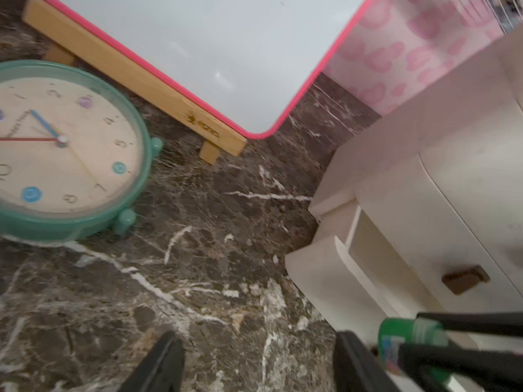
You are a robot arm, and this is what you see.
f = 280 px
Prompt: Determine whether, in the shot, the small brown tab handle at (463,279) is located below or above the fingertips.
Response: The small brown tab handle at (463,279) appears above the fingertips in the shot.

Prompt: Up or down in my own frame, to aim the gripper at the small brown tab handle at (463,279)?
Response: It's down in the gripper's frame.

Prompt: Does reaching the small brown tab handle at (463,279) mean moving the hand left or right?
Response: My answer: right.

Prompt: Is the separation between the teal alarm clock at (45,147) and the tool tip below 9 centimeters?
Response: no

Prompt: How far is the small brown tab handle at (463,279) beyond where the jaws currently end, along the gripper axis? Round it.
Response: 16 centimeters forward.

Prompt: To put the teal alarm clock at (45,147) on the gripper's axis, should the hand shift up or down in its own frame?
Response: It's up.

